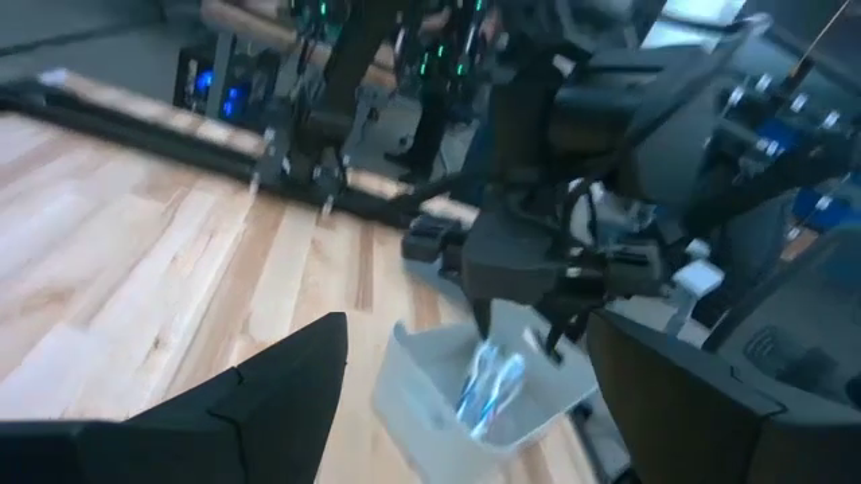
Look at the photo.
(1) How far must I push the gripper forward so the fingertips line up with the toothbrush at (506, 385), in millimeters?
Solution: Around 304 millimeters to go.
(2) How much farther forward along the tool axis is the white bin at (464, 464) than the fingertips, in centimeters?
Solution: Approx. 16.4 centimeters.
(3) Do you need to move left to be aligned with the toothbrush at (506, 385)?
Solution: No.
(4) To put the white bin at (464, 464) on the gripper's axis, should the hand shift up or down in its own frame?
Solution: For pointing at the white bin at (464, 464), the required vertical shift in the gripper frame is down.
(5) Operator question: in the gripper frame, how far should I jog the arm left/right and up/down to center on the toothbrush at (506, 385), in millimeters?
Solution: Move the gripper 70 millimeters right and 254 millimeters down.
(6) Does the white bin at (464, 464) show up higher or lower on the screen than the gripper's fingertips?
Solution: The white bin at (464, 464) is lower in the shot.
